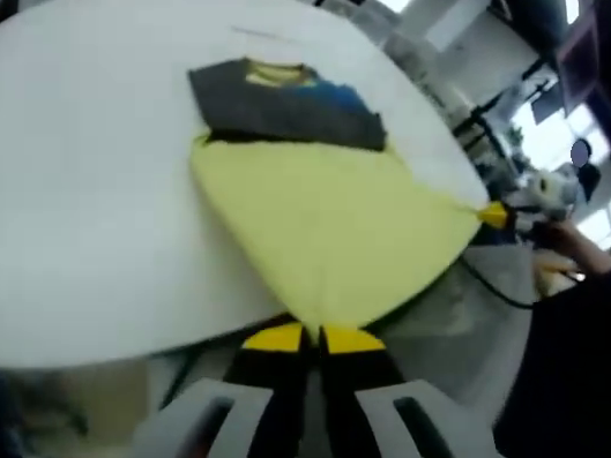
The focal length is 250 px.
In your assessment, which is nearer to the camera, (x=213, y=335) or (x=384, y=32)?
(x=213, y=335)

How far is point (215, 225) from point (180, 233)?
3.4 cm

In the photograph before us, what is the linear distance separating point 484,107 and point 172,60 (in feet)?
3.626

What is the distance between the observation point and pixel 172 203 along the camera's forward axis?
207 mm

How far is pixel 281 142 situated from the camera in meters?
0.289

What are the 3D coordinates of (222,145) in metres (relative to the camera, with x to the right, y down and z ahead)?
(-0.088, -0.087, 0.239)

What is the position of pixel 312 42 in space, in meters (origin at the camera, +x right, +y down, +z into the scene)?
(0.017, -0.523, 0.543)

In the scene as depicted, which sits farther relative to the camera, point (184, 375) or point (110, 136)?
point (110, 136)

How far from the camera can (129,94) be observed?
22.4cm

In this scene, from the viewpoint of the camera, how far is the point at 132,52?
25.0 cm

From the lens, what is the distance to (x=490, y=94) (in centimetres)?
311.7

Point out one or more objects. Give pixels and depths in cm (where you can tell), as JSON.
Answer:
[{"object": "dark folded shirt", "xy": [284, 107], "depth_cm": 32.4}, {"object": "white worktop", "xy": [69, 182]}, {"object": "yellow garment", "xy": [325, 223]}]

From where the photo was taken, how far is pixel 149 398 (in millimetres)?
129

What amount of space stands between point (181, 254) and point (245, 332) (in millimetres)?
87

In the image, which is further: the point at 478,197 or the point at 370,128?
the point at 478,197

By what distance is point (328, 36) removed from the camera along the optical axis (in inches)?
25.08

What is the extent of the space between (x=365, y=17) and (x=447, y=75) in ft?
10.250

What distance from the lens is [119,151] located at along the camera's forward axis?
0.640 feet
